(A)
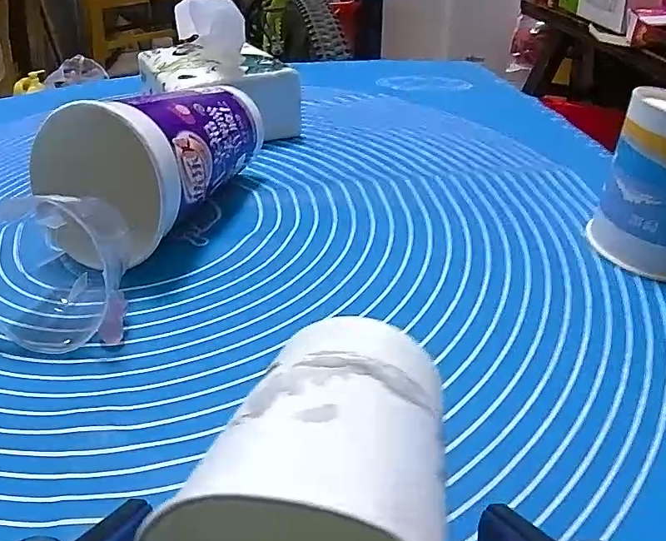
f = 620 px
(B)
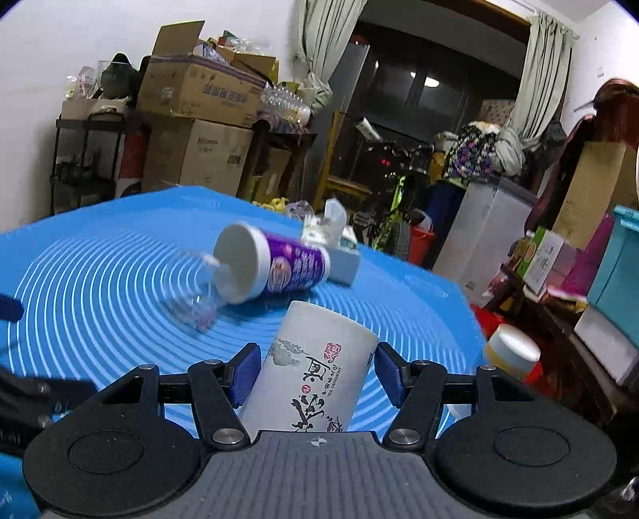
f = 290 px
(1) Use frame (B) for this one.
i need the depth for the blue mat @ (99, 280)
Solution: 243 millimetres
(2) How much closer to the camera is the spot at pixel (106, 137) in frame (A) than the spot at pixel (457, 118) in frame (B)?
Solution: 2370 millimetres
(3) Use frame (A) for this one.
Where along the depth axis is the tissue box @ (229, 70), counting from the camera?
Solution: 387 millimetres
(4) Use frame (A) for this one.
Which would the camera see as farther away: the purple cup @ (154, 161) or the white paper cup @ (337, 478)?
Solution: The purple cup
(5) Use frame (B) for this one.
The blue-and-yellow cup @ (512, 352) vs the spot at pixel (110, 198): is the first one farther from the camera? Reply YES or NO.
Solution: NO
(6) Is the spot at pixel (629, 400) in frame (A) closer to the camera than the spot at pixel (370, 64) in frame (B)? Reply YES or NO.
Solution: YES
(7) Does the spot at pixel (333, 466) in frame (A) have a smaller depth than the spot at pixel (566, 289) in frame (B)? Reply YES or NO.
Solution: YES
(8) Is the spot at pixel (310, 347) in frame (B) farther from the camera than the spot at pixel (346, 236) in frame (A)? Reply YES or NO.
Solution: NO
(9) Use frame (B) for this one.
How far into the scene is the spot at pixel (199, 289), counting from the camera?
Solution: 294 millimetres
